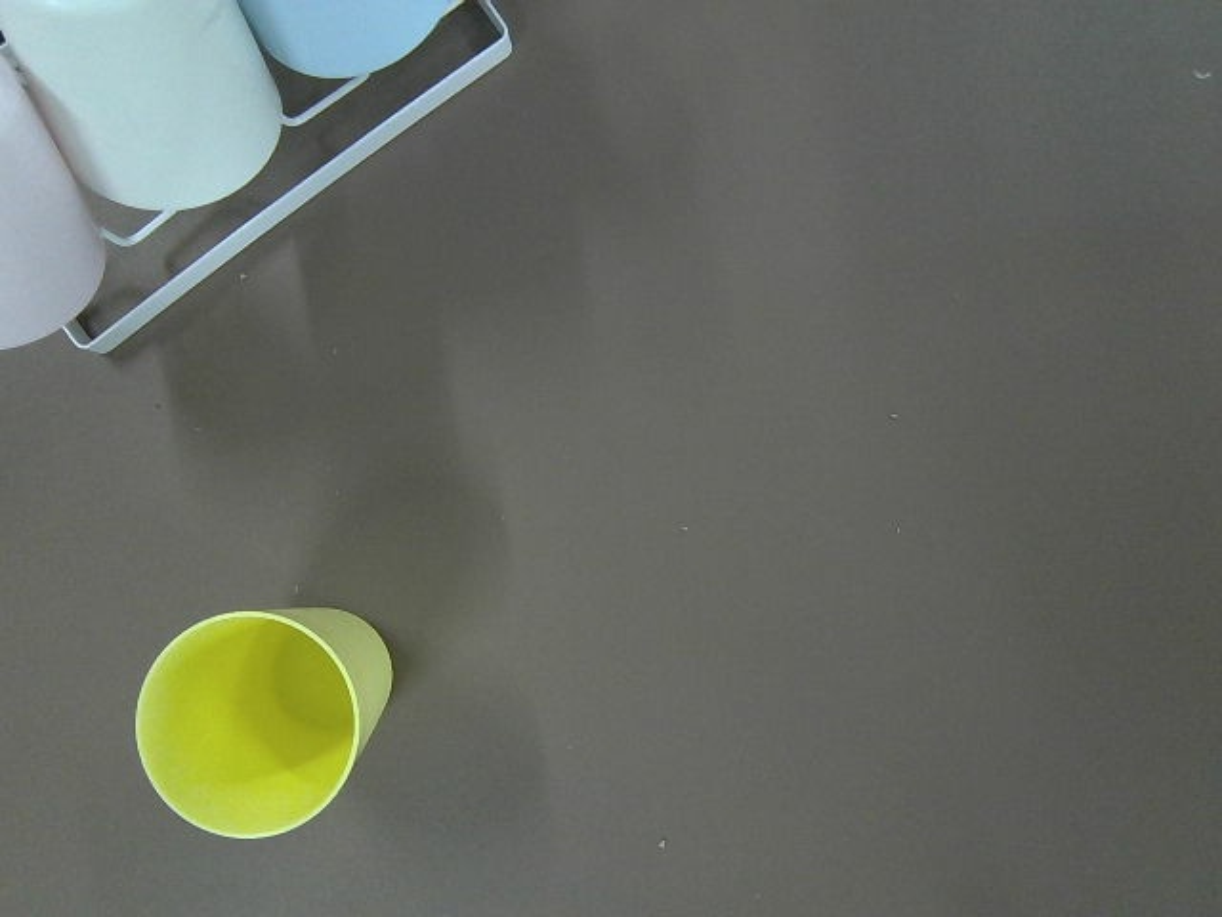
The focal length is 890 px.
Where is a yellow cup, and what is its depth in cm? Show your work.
Position in the image: (260, 705)
Opposite edges: (263, 612), (263, 835)
Span in pixels = 835 − 612 = 223 px
Actual span ≈ 8.5 cm
Depth = focal length × actual span ÷ span in pixels = 890 × 8.5 ÷ 223 = 33.9 cm
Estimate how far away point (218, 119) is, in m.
0.279
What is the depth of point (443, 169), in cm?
38.3
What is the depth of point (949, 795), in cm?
37.2
